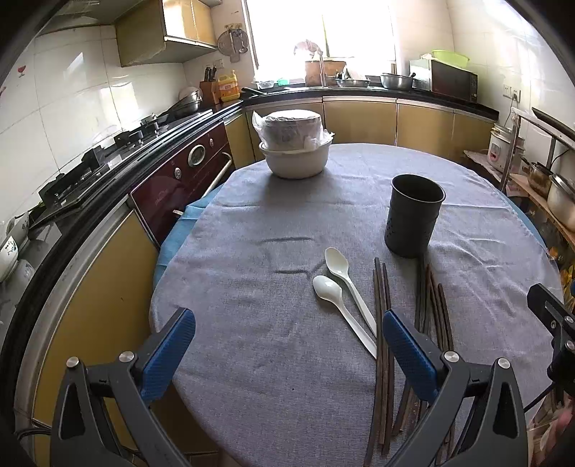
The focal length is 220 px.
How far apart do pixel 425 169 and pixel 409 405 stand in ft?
1.911

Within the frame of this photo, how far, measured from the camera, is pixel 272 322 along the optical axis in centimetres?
25.6

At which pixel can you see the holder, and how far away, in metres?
(413, 216), 0.251 metres

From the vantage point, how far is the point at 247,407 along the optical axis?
182 millimetres

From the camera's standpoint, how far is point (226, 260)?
0.345 meters

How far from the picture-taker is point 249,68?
1.240m

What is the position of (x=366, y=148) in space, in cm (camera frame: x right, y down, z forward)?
(26.4, -32.5, 64.7)

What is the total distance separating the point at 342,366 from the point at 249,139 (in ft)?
3.876

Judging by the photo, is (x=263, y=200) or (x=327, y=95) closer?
(x=263, y=200)

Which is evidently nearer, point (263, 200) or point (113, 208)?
point (113, 208)

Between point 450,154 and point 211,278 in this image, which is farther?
point 450,154

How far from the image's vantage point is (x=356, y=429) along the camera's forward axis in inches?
5.92

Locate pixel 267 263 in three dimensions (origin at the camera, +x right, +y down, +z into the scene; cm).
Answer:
(-2.9, 2.5, 33.0)

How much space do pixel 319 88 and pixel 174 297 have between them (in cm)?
119.6

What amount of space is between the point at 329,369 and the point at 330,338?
0.037 metres

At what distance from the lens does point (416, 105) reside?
896 mm

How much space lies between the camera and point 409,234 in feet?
0.894

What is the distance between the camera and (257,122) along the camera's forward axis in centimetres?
45.9
